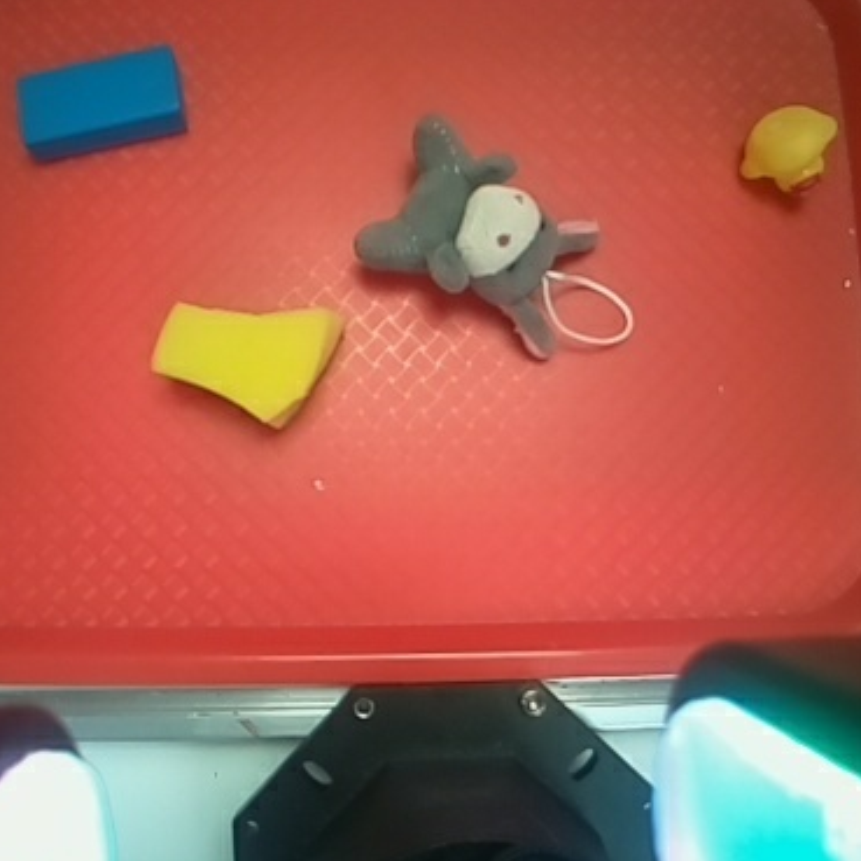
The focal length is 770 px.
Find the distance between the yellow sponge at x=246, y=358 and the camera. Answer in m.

0.281 m.

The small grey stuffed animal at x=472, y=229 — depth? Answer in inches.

10.8 in.

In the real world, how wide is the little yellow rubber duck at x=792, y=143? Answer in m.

0.029 m.

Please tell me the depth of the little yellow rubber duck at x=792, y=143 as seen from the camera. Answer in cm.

27.8 cm.

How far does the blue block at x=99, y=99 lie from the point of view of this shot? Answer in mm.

288 mm.

